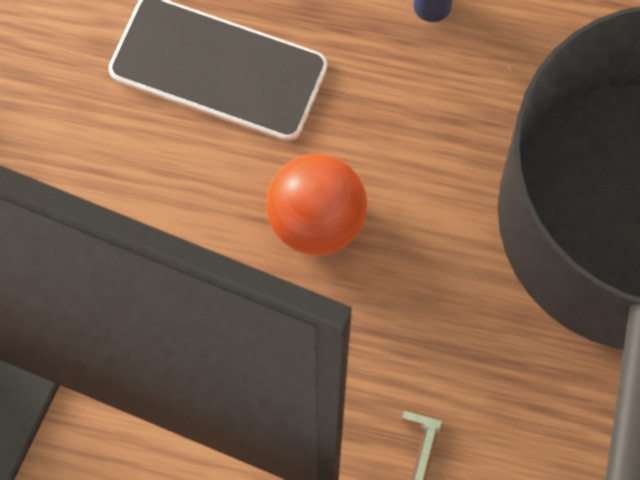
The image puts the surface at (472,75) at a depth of 102.9 cm.
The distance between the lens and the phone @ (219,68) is 102.2 cm.
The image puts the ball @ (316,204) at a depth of 93.1 cm.
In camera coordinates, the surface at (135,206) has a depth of 99.9 cm.
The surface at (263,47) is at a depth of 102.7 cm.
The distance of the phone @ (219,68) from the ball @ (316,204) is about 15.0 cm.
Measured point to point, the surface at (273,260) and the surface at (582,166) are 22.2 cm apart.
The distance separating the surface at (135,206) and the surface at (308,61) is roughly 15.8 cm.
